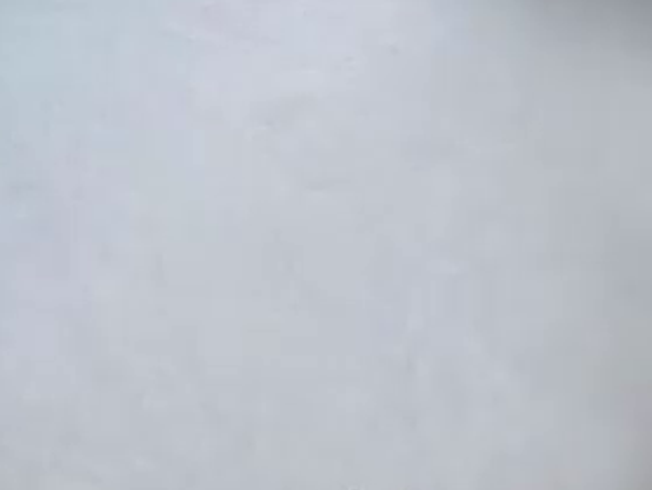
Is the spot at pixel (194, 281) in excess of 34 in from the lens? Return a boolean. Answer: false
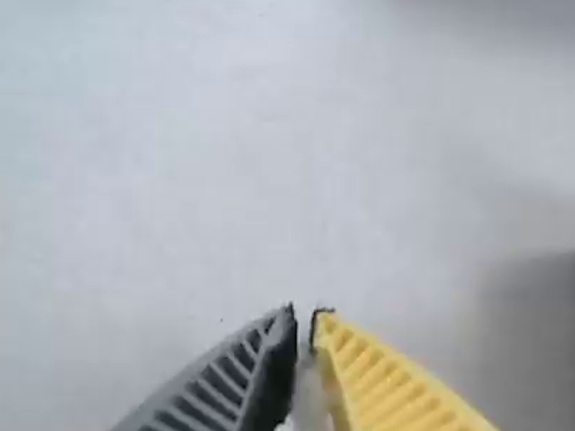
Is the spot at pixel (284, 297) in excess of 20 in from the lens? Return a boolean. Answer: false
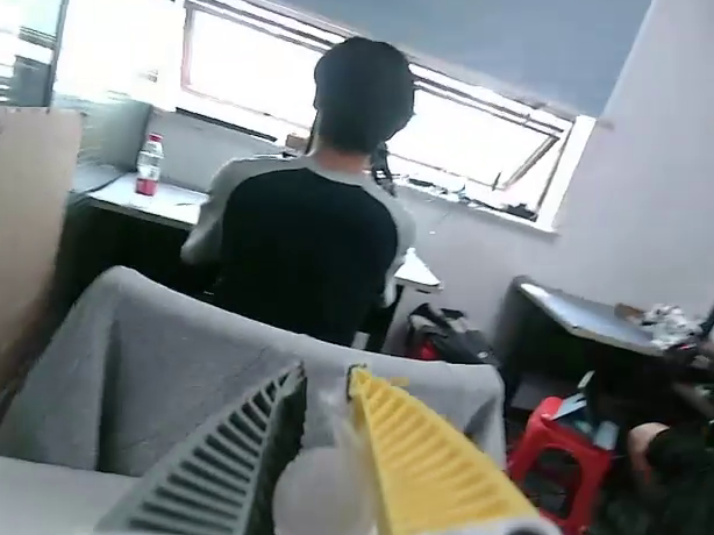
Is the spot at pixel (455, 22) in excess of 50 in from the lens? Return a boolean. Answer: true
